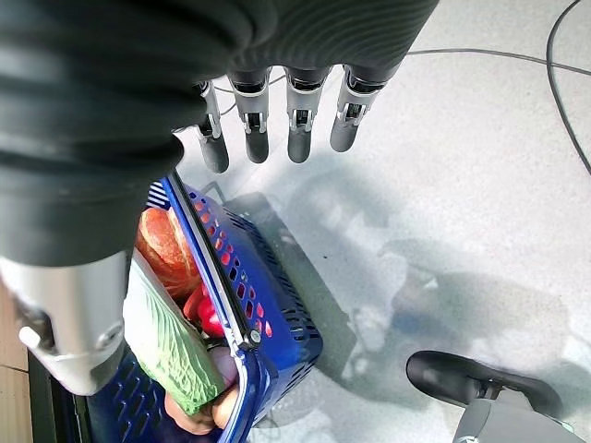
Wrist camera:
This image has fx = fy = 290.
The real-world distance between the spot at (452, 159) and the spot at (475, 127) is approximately three inches.
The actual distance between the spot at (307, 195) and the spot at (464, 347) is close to sixteen inches.
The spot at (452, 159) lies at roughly twenty-one inches from the camera.
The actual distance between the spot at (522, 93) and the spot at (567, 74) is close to three inches.
